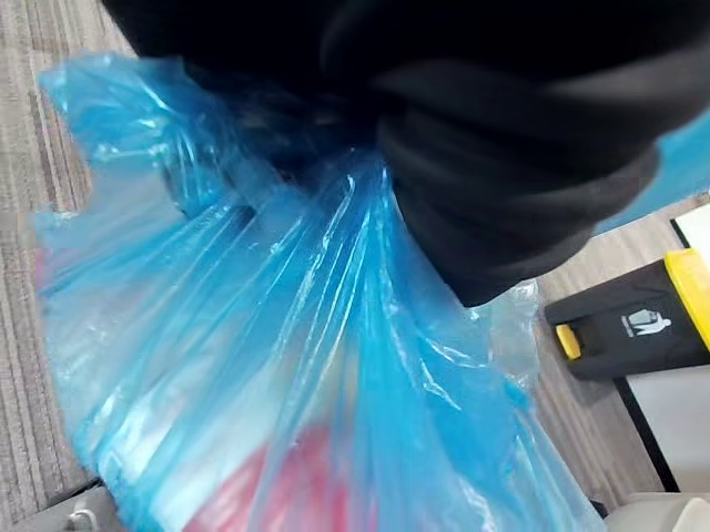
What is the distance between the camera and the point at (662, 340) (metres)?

About 1.015 metres.

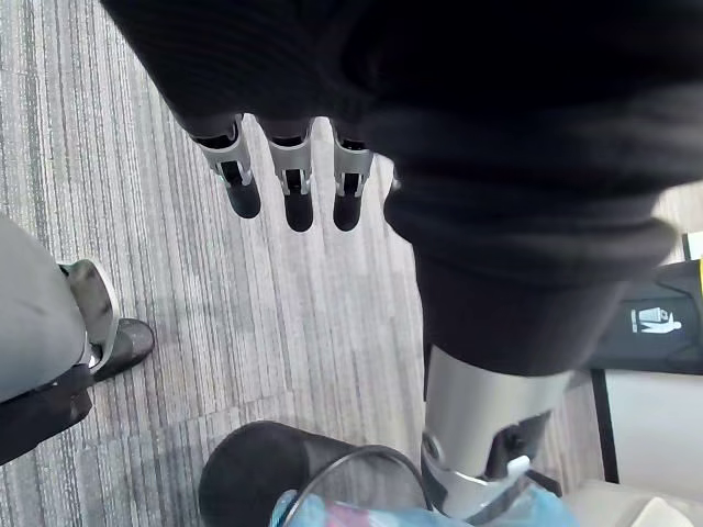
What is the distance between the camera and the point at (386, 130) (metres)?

About 0.057 metres.

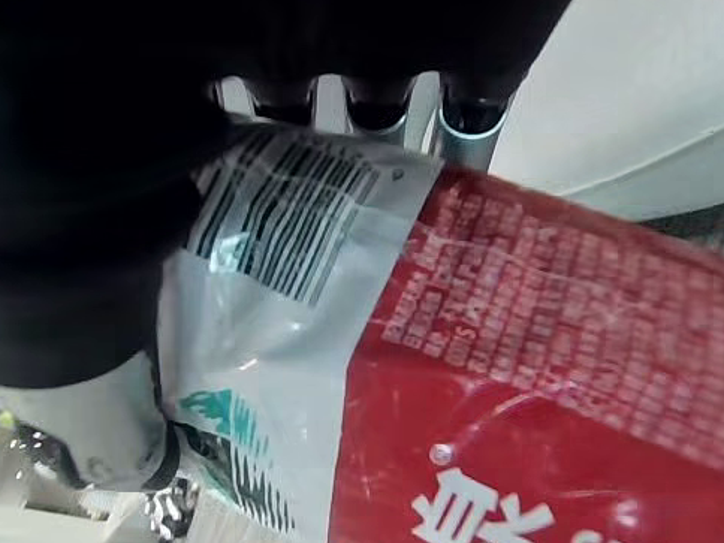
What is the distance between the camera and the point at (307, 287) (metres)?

About 0.069 metres.

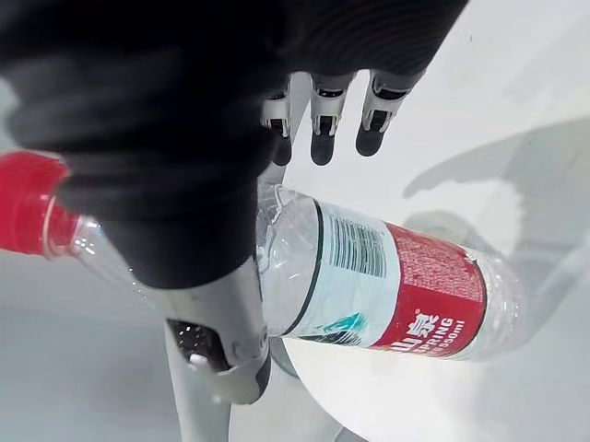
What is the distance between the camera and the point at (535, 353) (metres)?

About 0.131 metres.

